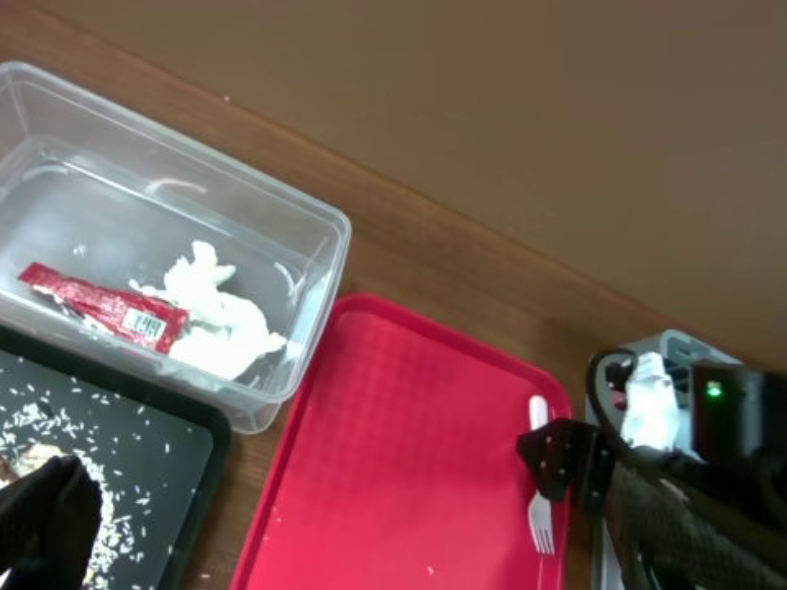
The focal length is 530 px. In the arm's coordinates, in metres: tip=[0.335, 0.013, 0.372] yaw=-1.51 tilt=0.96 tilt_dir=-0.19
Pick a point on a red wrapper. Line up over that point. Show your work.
Red wrapper: at (143, 318)
Spot straight below the gripper: (188, 538)
Offset right in the picture ≈ -0.061 m
Offset up in the picture ≈ 0.166 m
Picture right, in the arm's axes = (cos(yaw), sin(yaw)) = (cos(-1.51), sin(-1.51)) = (0.061, -0.998)
Picture up, in the arm's axes = (-sin(yaw), cos(yaw)) = (0.998, 0.061)
Move = offset right × picture right + offset up × picture up = -0.061 × (0.061, -0.998) + 0.166 × (0.998, 0.061) = (0.162, 0.071) m
Goal = tip + move = (0.335, 0.013) + (0.162, 0.071) = (0.497, 0.084) m
Distance to move = √(0.162² + 0.071²) = 0.177 m
Lined up before moving (within 0.02 m)? 0.177 ≥ 0.02, so no
